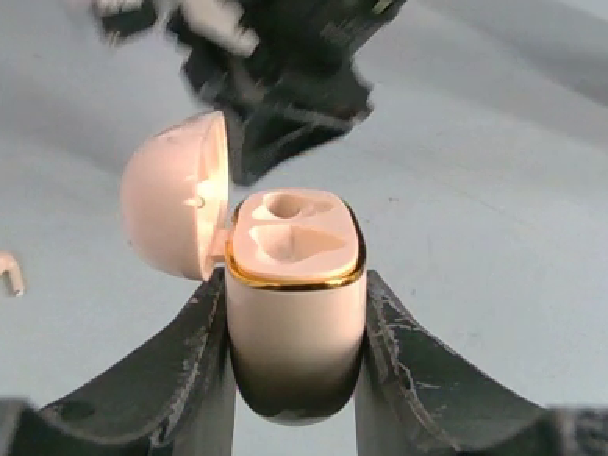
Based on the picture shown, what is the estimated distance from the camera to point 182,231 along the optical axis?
97 mm

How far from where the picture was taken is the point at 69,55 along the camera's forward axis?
497 millimetres

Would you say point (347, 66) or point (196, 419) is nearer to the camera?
point (196, 419)

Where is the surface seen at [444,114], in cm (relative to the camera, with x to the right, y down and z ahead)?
(10.7, -8.6, 50.8)

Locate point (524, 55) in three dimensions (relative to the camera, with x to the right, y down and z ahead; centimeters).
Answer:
(18.2, -14.3, 54.7)

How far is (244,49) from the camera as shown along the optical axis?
27.2 cm

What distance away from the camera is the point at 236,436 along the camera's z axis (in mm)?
384

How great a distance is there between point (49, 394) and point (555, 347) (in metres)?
0.307

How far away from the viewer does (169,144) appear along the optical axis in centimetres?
10.2

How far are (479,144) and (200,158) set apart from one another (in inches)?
16.87

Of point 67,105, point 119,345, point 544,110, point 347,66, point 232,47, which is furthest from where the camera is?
point 544,110

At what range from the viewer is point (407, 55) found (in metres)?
0.533

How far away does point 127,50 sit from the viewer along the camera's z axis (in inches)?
19.88

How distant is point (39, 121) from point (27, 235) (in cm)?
9.0

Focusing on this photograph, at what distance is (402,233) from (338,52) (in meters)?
0.188

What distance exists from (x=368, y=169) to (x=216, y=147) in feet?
1.235

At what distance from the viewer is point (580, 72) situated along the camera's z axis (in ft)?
1.789

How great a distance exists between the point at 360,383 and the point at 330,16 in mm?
195

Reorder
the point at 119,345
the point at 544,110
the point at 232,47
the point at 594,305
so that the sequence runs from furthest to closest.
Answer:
the point at 544,110 → the point at 594,305 → the point at 119,345 → the point at 232,47

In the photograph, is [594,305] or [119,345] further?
[594,305]

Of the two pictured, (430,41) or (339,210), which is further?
(430,41)

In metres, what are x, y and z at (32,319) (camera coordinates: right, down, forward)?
(-0.161, 0.054, 0.402)

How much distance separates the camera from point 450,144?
496 millimetres
